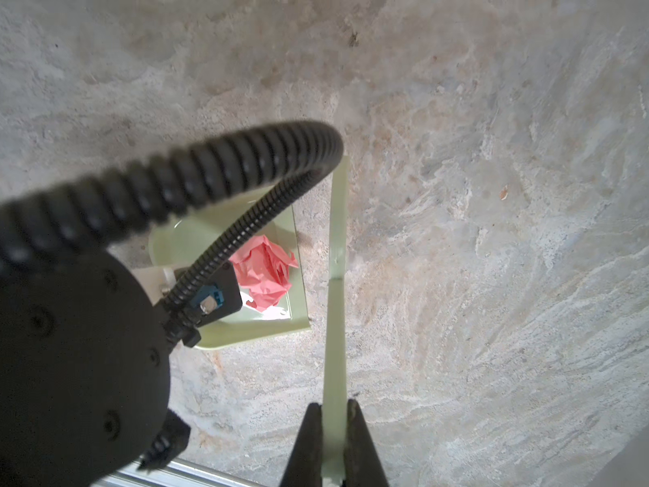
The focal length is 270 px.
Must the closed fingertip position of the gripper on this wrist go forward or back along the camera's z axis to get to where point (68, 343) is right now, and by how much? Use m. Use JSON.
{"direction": "back", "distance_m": 0.030}

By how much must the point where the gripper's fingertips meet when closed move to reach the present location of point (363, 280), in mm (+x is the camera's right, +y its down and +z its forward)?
(38, -22, 174)

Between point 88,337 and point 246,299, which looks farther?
point 246,299

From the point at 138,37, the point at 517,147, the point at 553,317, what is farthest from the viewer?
the point at 553,317

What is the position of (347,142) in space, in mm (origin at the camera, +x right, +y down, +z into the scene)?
(19, -78, 235)

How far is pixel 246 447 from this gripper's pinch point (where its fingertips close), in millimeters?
285

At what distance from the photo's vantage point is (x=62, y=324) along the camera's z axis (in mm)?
61

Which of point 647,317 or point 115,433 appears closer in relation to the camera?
point 115,433

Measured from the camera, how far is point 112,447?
61 mm

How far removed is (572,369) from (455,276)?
189mm

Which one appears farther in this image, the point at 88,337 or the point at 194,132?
the point at 194,132

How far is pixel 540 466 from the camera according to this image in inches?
13.21

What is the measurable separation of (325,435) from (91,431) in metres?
0.056

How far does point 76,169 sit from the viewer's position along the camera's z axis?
230 mm

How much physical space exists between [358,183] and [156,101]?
0.171 meters

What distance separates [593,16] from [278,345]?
36.8 centimetres

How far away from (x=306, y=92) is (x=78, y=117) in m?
0.178

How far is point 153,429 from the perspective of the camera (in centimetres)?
7.7

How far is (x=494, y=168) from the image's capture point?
0.246 metres

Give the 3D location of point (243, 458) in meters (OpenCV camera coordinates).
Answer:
(-0.095, 0.239, 0.308)

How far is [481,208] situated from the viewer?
25.3 centimetres

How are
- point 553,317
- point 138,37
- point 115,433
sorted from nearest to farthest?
point 115,433 < point 138,37 < point 553,317

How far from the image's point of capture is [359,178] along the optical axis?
0.242 metres

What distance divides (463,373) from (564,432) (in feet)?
0.553

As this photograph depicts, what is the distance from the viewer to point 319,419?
0.262ft

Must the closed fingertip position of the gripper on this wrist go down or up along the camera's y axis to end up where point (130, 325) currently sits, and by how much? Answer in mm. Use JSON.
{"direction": "up", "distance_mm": 34}

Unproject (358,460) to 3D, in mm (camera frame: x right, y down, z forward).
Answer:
(8, 50, 64)
